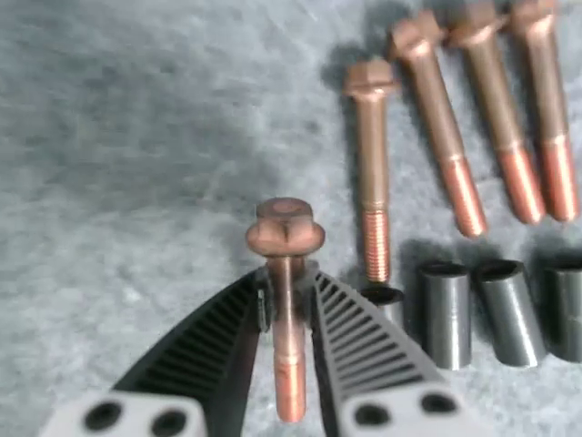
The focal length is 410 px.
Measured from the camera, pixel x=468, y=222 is 5.7 inches away.
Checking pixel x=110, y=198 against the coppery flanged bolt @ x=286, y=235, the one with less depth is the coppery flanged bolt @ x=286, y=235.
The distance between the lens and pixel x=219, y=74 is 5.6 inches.
